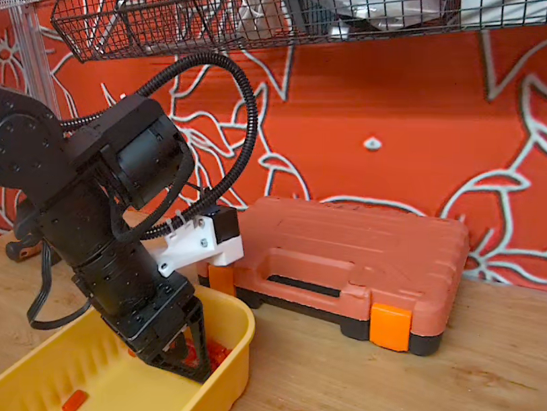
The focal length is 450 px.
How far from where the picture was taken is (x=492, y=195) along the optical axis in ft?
1.916

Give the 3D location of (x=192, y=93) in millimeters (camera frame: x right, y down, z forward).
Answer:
(-137, -168, 722)

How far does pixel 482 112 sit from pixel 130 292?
0.429 meters

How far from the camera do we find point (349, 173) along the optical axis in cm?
64.8

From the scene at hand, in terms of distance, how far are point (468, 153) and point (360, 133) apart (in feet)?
0.406

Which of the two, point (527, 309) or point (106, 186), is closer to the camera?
point (106, 186)

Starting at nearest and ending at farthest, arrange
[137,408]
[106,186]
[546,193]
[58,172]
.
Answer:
[58,172], [106,186], [137,408], [546,193]

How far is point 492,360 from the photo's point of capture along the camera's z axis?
46.1cm

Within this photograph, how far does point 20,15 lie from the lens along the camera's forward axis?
789mm

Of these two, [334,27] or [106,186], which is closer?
[106,186]

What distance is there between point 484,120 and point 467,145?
3.0 centimetres

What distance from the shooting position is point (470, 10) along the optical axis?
0.405 meters

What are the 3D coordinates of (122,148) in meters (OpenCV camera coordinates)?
(-0.119, -0.041, 0.335)

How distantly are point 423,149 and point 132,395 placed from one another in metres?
0.430

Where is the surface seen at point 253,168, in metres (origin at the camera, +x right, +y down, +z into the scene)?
(-0.039, -0.053, 0.712)

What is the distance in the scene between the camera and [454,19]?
0.427 metres

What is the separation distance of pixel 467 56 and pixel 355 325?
0.976ft

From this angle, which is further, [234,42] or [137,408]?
[234,42]

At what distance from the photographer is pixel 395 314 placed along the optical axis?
448 millimetres

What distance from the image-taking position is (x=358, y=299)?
0.460 meters

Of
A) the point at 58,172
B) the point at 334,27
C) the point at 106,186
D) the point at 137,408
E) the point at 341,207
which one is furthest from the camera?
the point at 341,207

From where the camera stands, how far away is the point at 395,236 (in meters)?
0.560

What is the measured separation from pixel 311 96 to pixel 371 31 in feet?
0.679
